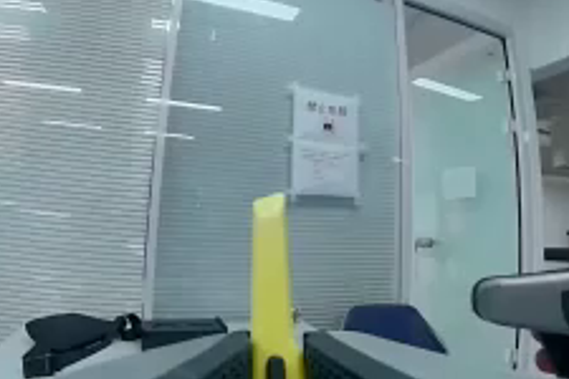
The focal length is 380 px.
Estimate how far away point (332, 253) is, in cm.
149.2
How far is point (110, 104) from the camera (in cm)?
130.4
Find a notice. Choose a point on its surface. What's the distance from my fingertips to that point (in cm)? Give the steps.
Where the fingertips would meet: at (293, 324), depth ≈ 11.0 cm
Notice: at (319, 152), depth ≈ 153.4 cm
Ahead = object depth - fingertip depth = 153.4 - 11.0 = 142.4 cm
Right of the fingertips ≈ 20.5 cm
Down from the fingertips ≈ -4.1 cm
Straight-line distance = sqrt(ahead^2 + right^2 + down^2) = sqrt(142.4^2 + 20.5^2 + (-4.1)^2) = 143.9 cm
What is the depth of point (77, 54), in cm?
129.0
